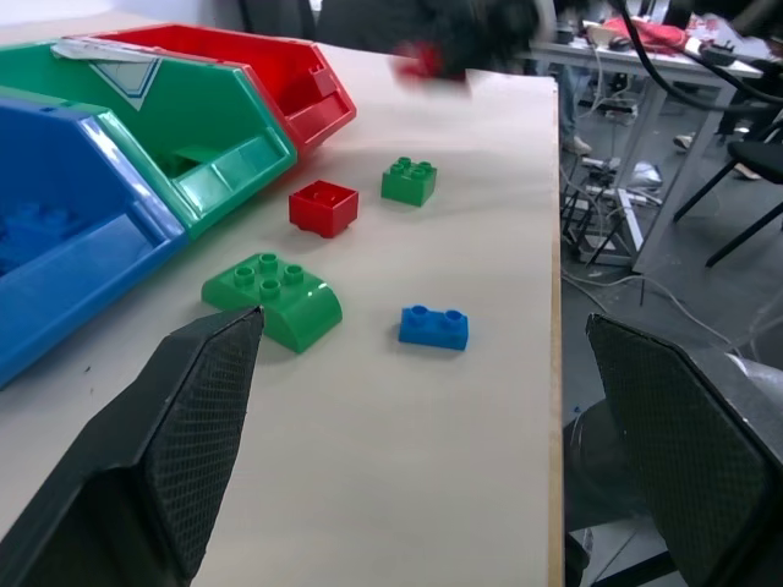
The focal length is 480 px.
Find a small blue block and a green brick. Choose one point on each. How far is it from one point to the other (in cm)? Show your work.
Small blue block: at (425, 327), depth ≈ 22.4 cm
Green brick: at (409, 182), depth ≈ 34.1 cm
Gap in the image plane ≈ 9.5 cm
Depth gap = 34.1 - 22.4 = 11.7 cm
Straight-line distance = √(gap in the image plane² + depth gap²) = √(9.5² + 11.7²) = 15.1 cm
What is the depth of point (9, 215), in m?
0.24
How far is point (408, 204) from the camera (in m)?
0.35
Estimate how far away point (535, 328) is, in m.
0.24
